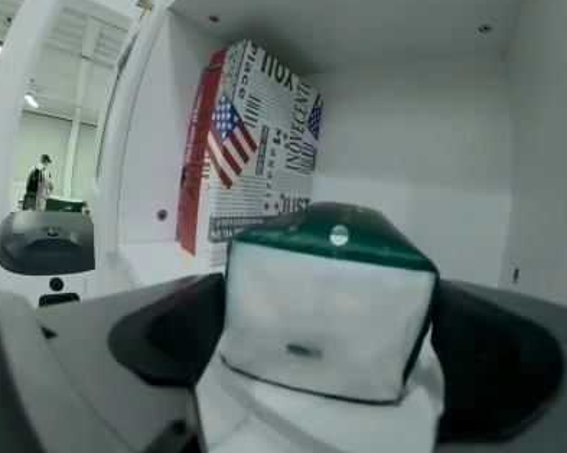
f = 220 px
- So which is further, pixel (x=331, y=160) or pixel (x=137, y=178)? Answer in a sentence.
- Depth comparison of pixel (x=331, y=160) and pixel (x=137, y=178): the farther is pixel (x=331, y=160).
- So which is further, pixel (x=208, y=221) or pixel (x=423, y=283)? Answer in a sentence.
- Depth comparison of pixel (x=208, y=221) and pixel (x=423, y=283): the farther is pixel (x=208, y=221).
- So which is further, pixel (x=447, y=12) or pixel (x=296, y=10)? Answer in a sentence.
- Depth comparison of pixel (x=447, y=12) and pixel (x=296, y=10): the farther is pixel (x=296, y=10).
